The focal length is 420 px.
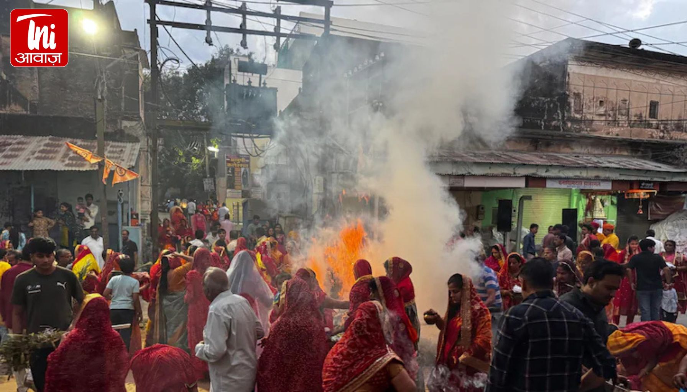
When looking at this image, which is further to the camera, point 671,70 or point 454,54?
point 671,70

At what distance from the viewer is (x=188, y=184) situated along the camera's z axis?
110 feet

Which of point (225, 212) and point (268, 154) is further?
point (268, 154)

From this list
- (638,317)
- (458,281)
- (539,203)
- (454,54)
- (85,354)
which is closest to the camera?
(85,354)

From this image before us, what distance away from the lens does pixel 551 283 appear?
8.63 ft

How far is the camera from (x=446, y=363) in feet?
11.9

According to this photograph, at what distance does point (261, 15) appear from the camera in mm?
12609

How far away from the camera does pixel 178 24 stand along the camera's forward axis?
12.2 m

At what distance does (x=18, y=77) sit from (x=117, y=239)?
333 inches

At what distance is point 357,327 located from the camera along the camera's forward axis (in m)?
2.50

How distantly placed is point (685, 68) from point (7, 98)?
89.6ft

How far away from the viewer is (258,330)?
11.3 ft

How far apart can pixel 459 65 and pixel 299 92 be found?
30.8ft

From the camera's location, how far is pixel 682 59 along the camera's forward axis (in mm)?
17906

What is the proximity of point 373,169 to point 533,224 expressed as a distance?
4.65 metres

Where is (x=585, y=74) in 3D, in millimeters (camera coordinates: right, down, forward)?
(9697, -4891, 16812)

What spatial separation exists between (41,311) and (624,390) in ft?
16.9

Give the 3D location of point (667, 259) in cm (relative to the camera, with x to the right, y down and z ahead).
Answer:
(624, 122, 809)

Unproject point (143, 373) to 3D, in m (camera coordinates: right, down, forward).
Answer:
(-1.54, 1.36, 3.22)

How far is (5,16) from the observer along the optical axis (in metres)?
16.4

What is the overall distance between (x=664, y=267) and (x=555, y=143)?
892cm

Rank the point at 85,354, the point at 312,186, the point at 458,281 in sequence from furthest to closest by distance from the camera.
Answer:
the point at 312,186 → the point at 458,281 → the point at 85,354
